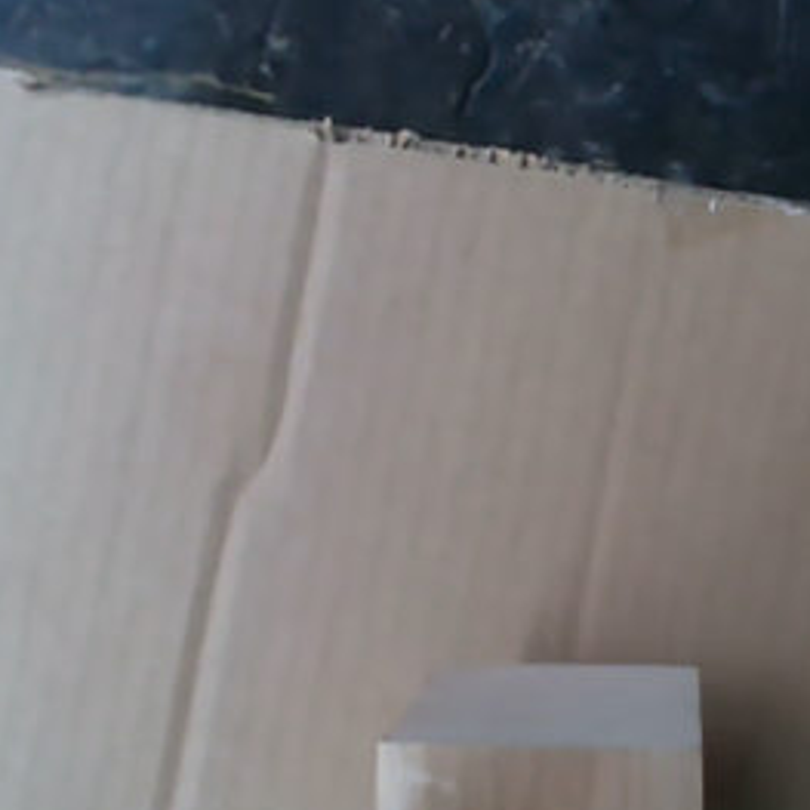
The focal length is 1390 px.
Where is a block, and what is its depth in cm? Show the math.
Location: (540, 783)
Endpoints: (377, 793), (700, 793)
Apparent size = 700 - 377 = 323 px
Real size ~ 4.4 cm
Depth = focal length * real size / apparent size = 1390 * 4.4 / 323 = 18.9 cm
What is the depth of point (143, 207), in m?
0.33
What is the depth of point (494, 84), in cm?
32.9
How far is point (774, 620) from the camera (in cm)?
32.1
